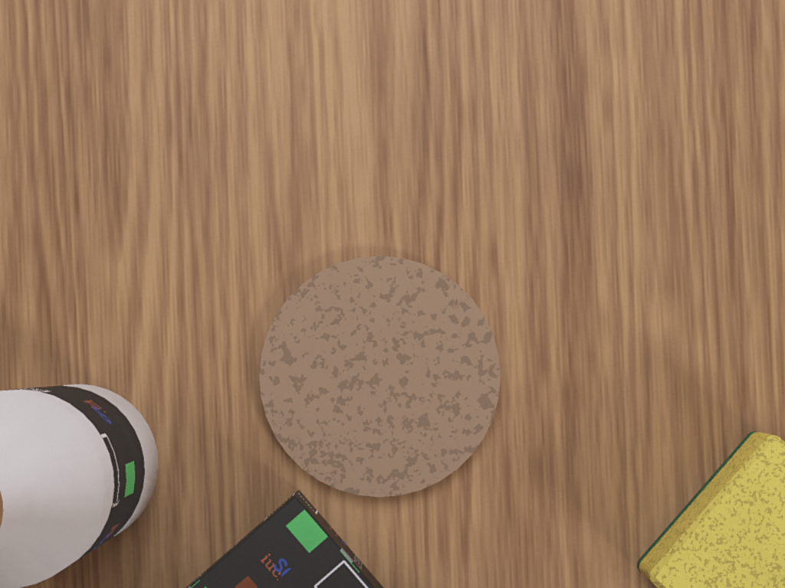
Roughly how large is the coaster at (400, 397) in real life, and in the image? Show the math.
Physical span ≈ 8.9 cm
Edges: (294, 291), (464, 461)
Span in pixels = √((464 − 294)² + (461 − 291)²) = 240 px
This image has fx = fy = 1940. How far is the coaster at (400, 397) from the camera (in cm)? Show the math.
Depth = focal length × physical span ÷ span in pixels = 1940 × 8.9 ÷ 240 = 71.9 cm
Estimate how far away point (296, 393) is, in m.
0.722
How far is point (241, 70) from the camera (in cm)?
73.0
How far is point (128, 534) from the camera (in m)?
0.724
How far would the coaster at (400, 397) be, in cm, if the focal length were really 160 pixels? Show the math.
Depth = focal length × physical span ÷ span in pixels = 160 × 8.9 ÷ 240 = 5.9 cm
